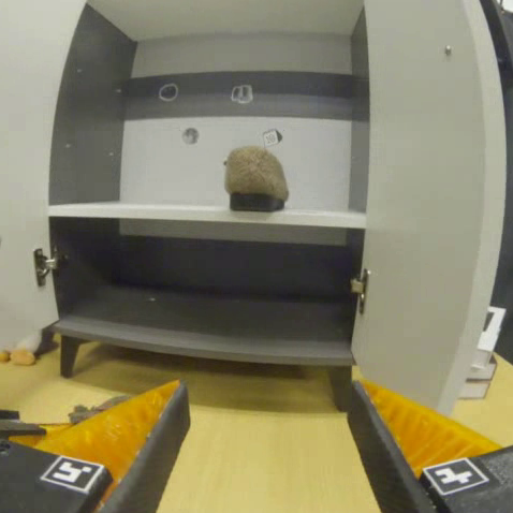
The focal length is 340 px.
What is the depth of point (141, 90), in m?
0.66
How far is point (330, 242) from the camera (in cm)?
66.2
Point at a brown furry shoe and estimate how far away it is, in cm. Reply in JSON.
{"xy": [253, 176], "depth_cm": 37.2}
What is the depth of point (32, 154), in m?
0.39
